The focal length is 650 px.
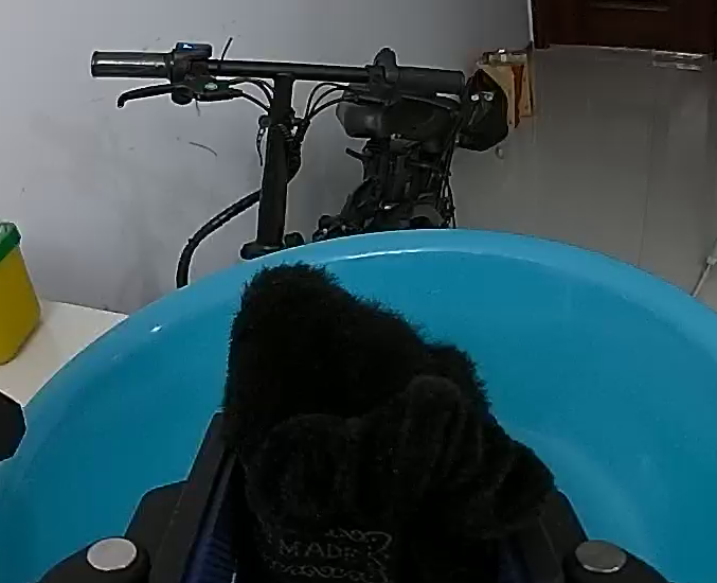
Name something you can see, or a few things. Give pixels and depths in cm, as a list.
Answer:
- blue basin [667,406]: 27.9 cm
- black fuzzy glove [351,458]: 8.2 cm

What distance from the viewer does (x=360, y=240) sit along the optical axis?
37.7cm

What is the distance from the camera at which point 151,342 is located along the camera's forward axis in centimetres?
33.2

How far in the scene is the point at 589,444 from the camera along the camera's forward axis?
32.2cm

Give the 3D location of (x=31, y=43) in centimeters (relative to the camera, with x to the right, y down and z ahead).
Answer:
(-48.9, -36.6, 83.6)

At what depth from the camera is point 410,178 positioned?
4.520 feet

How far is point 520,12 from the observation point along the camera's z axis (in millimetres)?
3485

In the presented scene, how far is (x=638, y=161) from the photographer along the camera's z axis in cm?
237.8

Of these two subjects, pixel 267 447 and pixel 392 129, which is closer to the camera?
pixel 267 447

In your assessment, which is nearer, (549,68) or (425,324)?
(425,324)

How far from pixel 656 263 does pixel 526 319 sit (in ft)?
5.425

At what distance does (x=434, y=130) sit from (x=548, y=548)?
4.610ft

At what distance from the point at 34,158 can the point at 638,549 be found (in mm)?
933

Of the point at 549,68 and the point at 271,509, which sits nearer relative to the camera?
the point at 271,509

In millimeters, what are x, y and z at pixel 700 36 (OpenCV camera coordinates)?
(2054, -1496, 3291)

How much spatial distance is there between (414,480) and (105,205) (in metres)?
1.067

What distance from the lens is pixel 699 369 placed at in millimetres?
263

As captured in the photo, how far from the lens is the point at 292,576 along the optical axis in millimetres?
90
